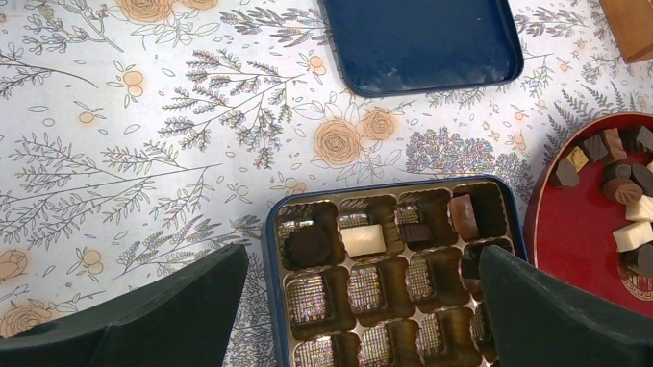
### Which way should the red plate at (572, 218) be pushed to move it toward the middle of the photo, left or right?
left

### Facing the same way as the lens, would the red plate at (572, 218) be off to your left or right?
right

